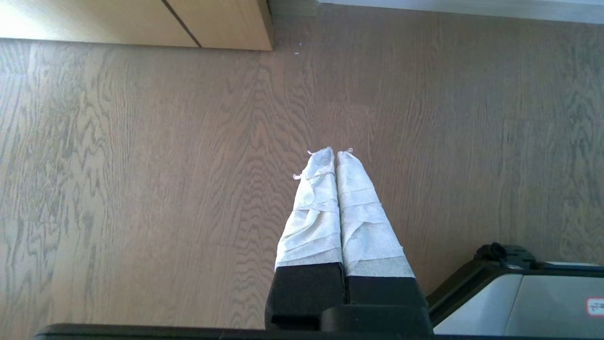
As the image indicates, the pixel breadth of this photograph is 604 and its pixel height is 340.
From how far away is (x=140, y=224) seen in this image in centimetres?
68.6

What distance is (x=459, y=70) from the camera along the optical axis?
68.7 cm

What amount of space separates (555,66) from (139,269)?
102.6 cm

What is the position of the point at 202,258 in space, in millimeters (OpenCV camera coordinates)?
(-219, 185, 674)

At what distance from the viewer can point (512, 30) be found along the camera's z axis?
0.689 meters

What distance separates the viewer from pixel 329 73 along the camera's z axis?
0.699 m

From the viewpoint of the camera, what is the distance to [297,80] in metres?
0.700

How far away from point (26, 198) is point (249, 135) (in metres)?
0.532

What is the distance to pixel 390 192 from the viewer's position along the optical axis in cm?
67.3

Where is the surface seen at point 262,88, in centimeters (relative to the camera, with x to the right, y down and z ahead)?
(-9.2, -19.5, 70.2)

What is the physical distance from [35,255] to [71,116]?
0.322m

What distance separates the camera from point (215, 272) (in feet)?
2.201

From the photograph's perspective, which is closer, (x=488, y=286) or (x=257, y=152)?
(x=488, y=286)

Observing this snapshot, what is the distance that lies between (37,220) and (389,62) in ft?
2.863

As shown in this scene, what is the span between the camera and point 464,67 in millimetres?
688

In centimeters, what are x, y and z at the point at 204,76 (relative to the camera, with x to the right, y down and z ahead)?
(-22.5, -22.5, 70.8)

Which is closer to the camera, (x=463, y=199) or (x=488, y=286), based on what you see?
(x=488, y=286)

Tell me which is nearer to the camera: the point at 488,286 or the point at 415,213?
the point at 488,286

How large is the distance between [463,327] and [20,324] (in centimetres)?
91.0

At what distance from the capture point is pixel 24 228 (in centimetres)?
69.5

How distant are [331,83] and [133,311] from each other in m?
0.667
